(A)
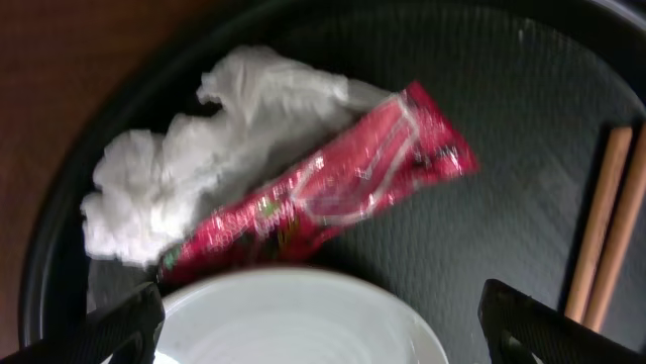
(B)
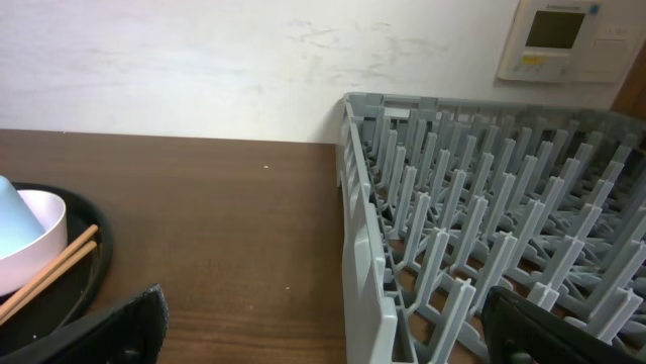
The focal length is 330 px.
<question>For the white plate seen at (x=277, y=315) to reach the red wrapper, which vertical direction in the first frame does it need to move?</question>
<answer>up</answer>
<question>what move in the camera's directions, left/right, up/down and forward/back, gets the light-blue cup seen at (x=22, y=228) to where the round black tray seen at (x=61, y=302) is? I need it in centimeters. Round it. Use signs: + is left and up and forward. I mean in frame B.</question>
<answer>[-4, -6, -1]</answer>
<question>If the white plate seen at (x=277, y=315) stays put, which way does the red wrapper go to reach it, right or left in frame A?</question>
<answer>left</answer>
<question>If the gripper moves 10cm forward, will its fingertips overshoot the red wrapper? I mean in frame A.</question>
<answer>Yes</answer>
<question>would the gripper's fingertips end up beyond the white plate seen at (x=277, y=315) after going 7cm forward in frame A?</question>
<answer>Yes</answer>
